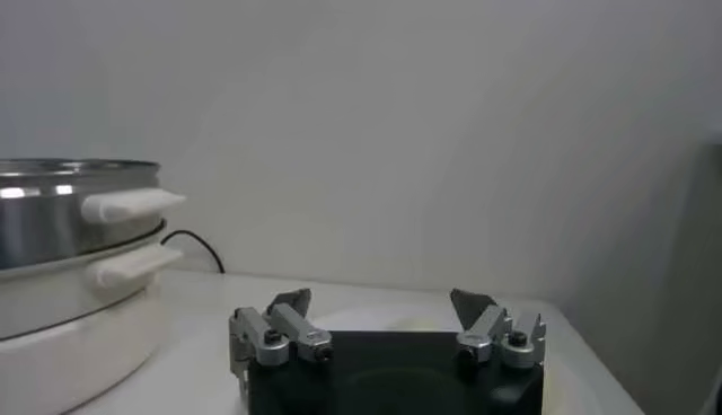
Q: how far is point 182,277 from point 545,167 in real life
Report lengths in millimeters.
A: About 598 mm, straight-line.
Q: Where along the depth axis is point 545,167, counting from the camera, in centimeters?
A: It's roughly 52.6 cm from the lens.
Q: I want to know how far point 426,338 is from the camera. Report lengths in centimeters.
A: About 16.2 cm.
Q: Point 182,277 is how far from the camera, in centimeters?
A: About 61.6 cm.
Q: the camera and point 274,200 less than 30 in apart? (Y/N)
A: Y
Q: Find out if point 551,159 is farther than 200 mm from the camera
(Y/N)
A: Y
